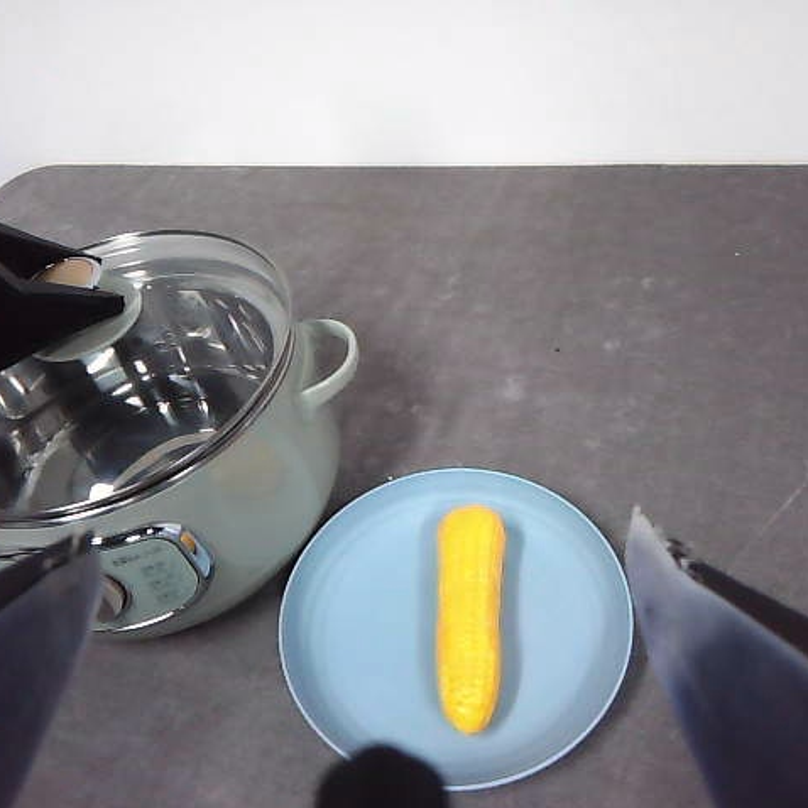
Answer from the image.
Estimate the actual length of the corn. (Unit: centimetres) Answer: ~13.0 cm
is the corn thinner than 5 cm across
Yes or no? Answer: yes
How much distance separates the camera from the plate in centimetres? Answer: ~45.4 cm
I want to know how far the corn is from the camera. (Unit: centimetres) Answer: ~41.1 cm
